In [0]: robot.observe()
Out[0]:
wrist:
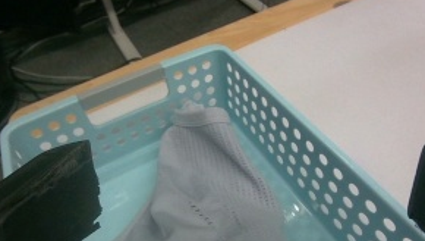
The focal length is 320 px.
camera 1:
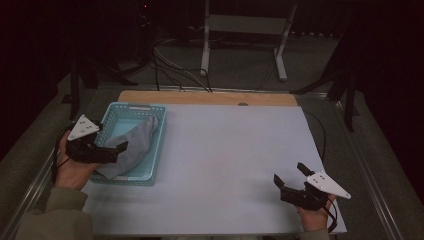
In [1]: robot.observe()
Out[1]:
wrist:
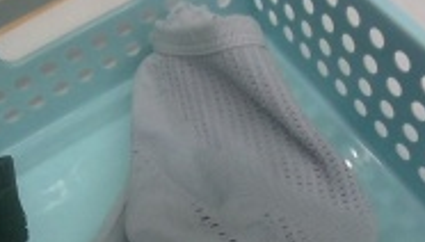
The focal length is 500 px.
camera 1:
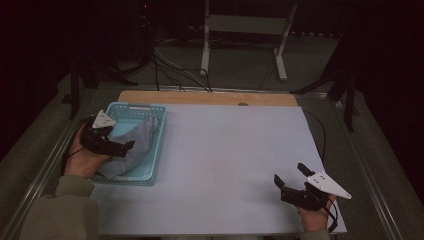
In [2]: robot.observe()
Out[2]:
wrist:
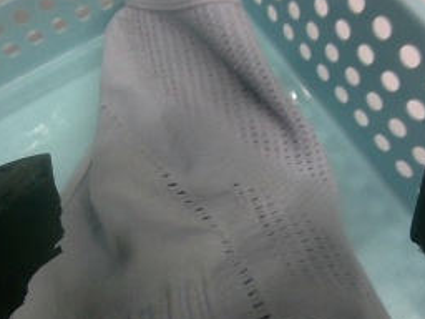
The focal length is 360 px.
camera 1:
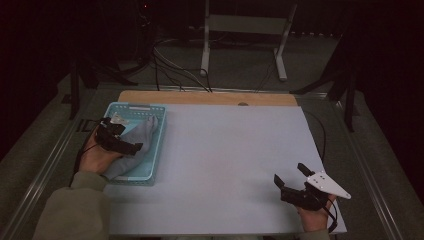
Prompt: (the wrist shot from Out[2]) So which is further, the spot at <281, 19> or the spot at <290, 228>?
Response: The spot at <281, 19>

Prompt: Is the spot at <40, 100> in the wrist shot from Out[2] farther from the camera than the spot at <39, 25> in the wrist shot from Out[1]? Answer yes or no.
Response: No

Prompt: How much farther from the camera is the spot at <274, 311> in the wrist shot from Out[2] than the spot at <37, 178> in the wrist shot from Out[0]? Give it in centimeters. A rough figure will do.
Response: 3 centimeters

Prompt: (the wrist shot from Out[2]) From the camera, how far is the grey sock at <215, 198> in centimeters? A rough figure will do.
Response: About 12 centimeters

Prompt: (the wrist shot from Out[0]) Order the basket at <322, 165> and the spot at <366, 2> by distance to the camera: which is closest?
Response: The basket at <322, 165>

